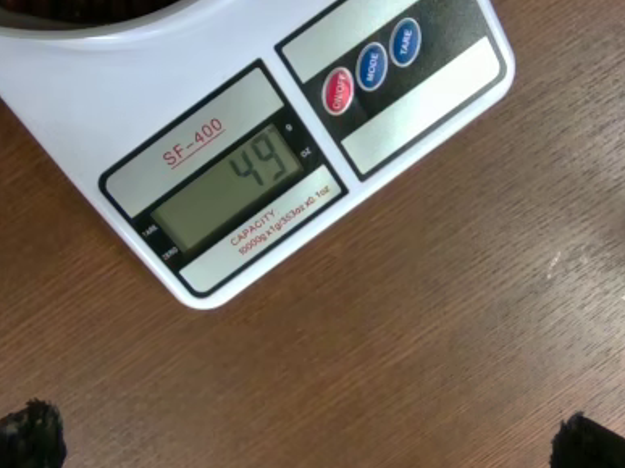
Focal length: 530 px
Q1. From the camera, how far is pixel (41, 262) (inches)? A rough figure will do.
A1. 8 inches.

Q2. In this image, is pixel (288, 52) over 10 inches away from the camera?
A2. No.

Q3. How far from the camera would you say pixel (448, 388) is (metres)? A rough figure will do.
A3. 0.23 metres.

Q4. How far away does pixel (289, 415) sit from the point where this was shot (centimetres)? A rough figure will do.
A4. 22 centimetres.

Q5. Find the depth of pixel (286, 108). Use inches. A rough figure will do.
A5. 7 inches.

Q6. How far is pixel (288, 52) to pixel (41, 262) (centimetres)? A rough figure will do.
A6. 12 centimetres.

